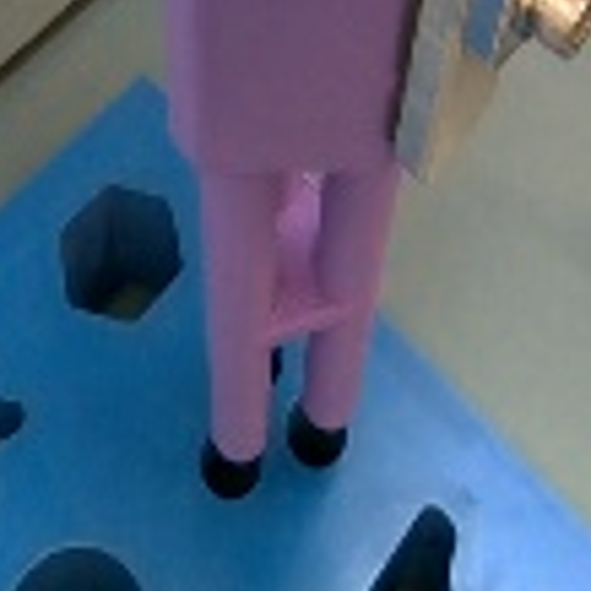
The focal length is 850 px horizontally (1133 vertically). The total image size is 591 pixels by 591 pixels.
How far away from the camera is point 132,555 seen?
245mm

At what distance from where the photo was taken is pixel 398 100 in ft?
0.437

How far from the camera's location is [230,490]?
27.8cm

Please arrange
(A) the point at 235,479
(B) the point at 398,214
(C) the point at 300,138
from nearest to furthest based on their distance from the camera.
(C) the point at 300,138 → (A) the point at 235,479 → (B) the point at 398,214

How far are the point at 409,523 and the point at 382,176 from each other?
11.4 centimetres

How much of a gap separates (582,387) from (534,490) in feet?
0.267

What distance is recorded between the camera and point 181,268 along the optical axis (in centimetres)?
31.2

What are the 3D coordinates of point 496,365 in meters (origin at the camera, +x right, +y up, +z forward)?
(0.075, -0.019, 0.330)

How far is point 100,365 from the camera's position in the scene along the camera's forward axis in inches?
10.57

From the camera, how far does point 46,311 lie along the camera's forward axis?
27.6 cm

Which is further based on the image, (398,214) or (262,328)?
(398,214)

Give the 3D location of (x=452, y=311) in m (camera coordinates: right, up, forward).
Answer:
(0.061, -0.004, 0.339)

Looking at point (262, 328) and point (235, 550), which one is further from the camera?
point (235, 550)

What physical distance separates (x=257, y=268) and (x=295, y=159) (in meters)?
0.030

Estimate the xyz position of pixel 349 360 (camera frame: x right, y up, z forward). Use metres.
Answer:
(0.012, -0.011, 0.202)

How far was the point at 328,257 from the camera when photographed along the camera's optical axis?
0.585 ft

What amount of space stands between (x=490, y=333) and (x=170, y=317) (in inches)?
5.10

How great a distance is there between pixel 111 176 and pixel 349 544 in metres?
0.127

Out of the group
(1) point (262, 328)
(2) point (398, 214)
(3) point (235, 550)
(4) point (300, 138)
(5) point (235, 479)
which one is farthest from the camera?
(2) point (398, 214)

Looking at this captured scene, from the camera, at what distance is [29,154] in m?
0.364

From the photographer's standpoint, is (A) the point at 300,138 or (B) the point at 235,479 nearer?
(A) the point at 300,138

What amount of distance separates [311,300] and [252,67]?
6.5cm

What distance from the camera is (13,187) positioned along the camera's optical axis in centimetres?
35.7
